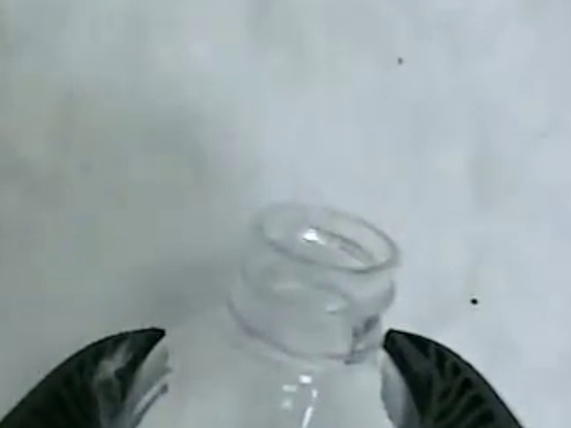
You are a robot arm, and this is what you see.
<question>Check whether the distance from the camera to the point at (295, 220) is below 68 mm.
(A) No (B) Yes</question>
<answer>A</answer>
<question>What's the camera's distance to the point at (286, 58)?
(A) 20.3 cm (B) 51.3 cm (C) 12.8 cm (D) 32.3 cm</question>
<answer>C</answer>
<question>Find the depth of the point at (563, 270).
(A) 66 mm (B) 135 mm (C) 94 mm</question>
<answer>B</answer>
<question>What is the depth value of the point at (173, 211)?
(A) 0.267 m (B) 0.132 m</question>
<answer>B</answer>
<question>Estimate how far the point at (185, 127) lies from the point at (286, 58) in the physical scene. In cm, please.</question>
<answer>2.0 cm</answer>
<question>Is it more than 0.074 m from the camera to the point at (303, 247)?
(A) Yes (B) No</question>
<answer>A</answer>
